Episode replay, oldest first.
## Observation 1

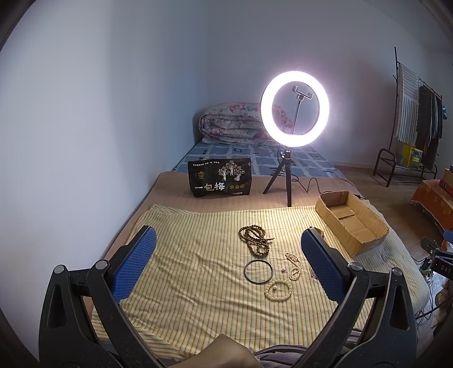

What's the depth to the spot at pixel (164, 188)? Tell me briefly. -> 28.3 inches.
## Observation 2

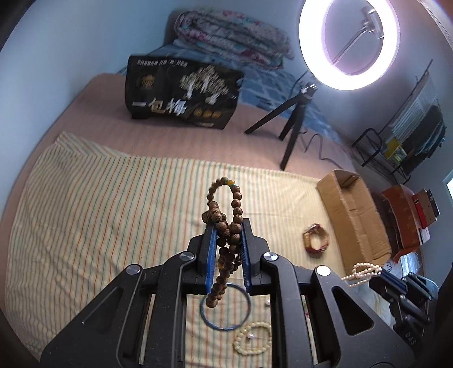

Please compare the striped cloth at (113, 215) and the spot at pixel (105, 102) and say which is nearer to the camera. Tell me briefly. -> the striped cloth at (113, 215)
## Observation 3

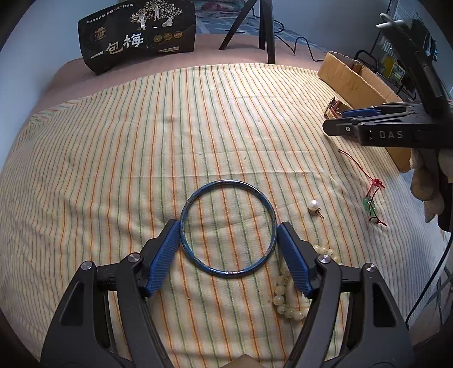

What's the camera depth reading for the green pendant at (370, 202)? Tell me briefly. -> 5.6 inches, roughly.
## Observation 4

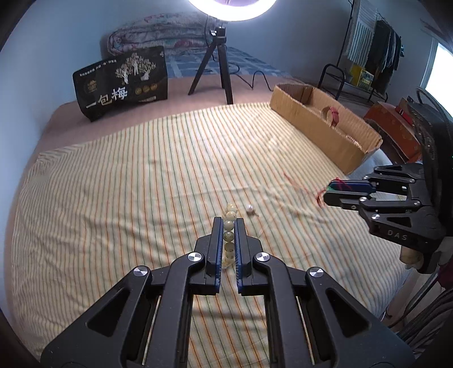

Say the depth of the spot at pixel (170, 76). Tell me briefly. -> 22.1 inches, roughly.
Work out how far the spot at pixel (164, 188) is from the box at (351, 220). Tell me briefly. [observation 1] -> Close to 29.9 inches.
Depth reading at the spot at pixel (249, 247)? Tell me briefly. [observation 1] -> Around 17.5 inches.
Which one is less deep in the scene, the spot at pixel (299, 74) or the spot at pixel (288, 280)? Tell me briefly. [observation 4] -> The spot at pixel (288, 280), it seems.
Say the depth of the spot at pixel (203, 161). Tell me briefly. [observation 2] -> 12.5 inches or so.
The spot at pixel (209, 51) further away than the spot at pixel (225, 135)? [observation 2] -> Yes
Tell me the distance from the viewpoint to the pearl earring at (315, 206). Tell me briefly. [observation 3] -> Roughly 5.2 inches.
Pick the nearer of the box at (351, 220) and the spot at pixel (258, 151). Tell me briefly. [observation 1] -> The box at (351, 220), I think.
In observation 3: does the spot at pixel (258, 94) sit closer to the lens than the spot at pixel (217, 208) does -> No
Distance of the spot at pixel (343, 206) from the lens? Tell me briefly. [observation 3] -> About 5.4 inches.
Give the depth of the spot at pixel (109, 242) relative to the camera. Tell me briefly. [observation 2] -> 7.2 inches or so.
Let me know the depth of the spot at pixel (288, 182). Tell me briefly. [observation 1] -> Maybe 24.4 inches.
